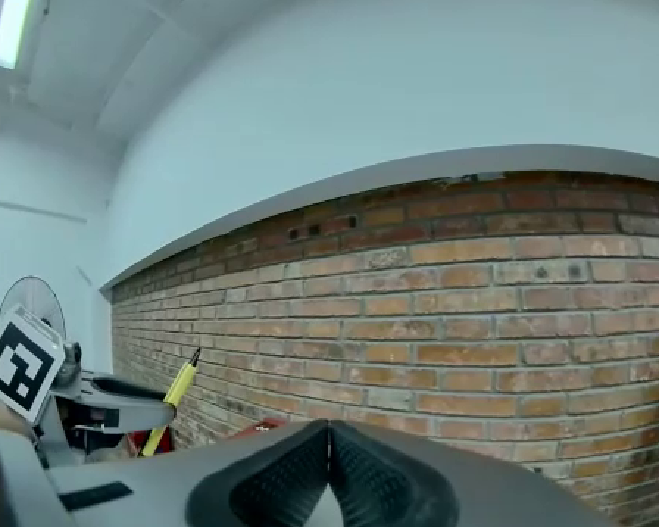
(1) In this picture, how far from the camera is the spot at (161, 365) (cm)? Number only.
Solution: 96.3
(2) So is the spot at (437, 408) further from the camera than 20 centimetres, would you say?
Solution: Yes.
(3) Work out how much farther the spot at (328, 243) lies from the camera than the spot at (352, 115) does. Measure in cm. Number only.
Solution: 12.4
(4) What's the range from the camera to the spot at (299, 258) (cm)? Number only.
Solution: 65.7
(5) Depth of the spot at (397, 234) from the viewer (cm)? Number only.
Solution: 53.8
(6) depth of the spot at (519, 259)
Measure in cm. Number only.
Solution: 39.7
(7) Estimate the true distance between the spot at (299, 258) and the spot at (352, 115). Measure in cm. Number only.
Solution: 40.1
